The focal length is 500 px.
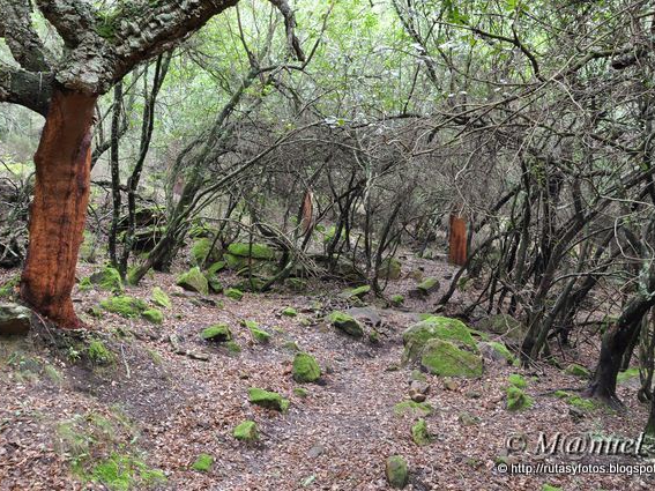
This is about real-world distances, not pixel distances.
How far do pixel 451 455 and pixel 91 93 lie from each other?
15.0 feet

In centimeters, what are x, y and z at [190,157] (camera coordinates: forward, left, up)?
(1051, 289, 184)

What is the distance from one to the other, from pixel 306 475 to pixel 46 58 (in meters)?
4.18

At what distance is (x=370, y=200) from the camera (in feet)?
39.9

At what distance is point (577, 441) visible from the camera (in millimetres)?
5057

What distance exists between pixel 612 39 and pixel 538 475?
150 inches

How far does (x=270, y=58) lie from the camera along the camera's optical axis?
408 inches

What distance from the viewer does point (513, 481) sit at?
4482mm

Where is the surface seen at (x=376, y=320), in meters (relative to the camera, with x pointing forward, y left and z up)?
(9.59, -0.94, -1.45)

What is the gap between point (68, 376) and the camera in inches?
168

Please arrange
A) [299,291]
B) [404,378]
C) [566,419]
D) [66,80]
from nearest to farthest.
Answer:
[66,80] → [566,419] → [404,378] → [299,291]

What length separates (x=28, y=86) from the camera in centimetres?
398

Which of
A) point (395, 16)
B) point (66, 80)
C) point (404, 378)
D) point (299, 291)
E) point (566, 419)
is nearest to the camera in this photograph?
point (66, 80)

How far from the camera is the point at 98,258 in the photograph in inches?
376

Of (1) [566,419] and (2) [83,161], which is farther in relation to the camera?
(1) [566,419]

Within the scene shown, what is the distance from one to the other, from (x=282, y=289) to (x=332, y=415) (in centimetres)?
595

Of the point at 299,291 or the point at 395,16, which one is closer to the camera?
the point at 395,16

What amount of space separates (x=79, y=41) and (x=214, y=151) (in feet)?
19.9

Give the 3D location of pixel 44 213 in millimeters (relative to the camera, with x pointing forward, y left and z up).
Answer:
(4136, 2329, 266)

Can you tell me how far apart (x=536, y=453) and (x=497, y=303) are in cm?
656

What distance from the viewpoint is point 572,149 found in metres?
6.04

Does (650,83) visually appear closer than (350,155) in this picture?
Yes

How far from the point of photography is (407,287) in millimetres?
12998
